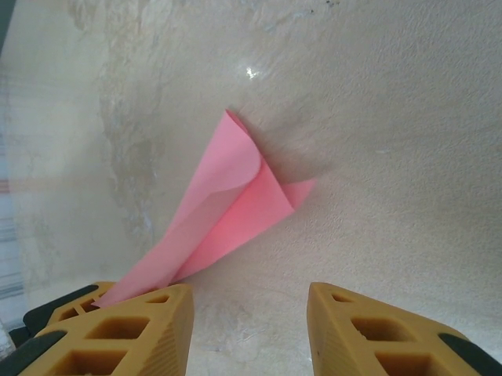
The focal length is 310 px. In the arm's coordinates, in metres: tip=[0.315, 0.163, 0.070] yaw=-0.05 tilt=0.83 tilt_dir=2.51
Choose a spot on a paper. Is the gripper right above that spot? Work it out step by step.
Paper: at (234, 199)
Going straight down, the gripper lands at: (342, 257)
Gap right in the image ~ -0.065 m
Gap up in the image ~ 0.023 m
Image right, in the arm's axes = (cos(yaw), sin(yaw)) = (cos(-0.05), sin(-0.05)) = (0.999, -0.050)
Image up, in the arm's axes = (-sin(yaw), cos(yaw)) = (0.050, 0.999)
Move = gap right * image right + gap up * image up = -0.065 * (0.999, -0.050) + 0.023 * (0.050, 0.999) = (-0.064, 0.026) m
New position = tip + move = (0.315, 0.163) + (-0.064, 0.026) = (0.251, 0.189) m
Length of the move = sqrt((-0.064)**2 + 0.026**2) = 0.069 m
Lined up (within 0.02 m)? 0.069 >= 0.02, so no
